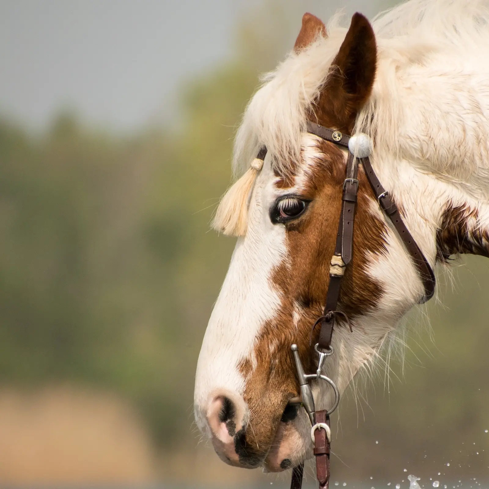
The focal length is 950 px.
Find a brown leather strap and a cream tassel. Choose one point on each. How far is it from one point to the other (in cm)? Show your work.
Brown leather strap: at (341, 250), depth ~ 143.1 cm
Cream tassel: at (237, 202), depth ~ 148.2 cm
Offset in the image plane ~ 17.8 cm
Depth offset = 148.2 - 143.1 = 5.1 cm
Total distance = sqrt(offset in the image plane**2 + depth offset**2) = sqrt(17.8**2 + 5.1**2) = 18.5 cm
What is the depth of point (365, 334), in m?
1.505
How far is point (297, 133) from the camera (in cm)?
145.4
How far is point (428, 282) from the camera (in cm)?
148.4
